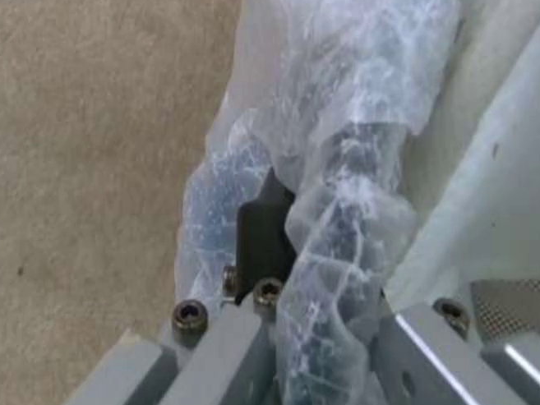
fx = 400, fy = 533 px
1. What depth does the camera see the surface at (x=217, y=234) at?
about 14.5 centimeters
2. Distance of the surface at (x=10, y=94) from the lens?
about 37.5 centimeters
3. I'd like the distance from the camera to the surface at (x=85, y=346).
about 35.1 centimeters
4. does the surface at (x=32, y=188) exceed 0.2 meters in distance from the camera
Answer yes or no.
yes
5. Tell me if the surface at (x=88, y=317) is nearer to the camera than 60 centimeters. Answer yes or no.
yes
